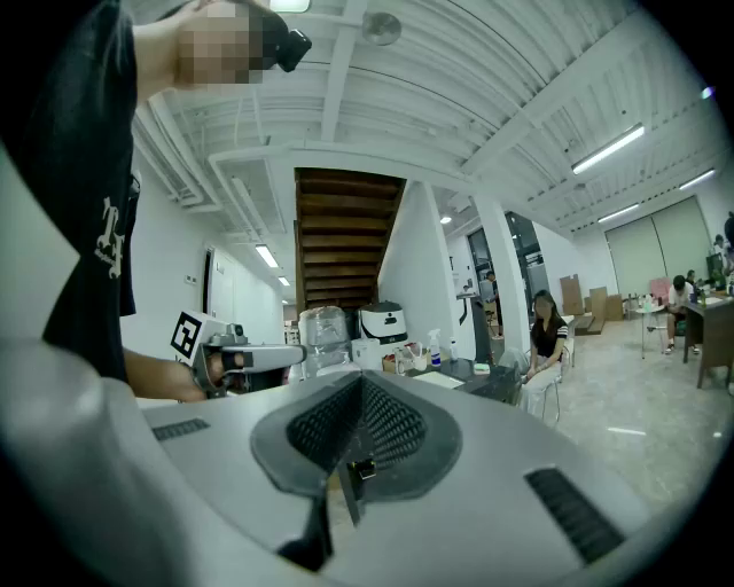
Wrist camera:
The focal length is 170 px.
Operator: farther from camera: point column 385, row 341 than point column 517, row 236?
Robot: no
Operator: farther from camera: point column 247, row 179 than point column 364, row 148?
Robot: yes
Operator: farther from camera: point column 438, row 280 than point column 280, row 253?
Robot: no
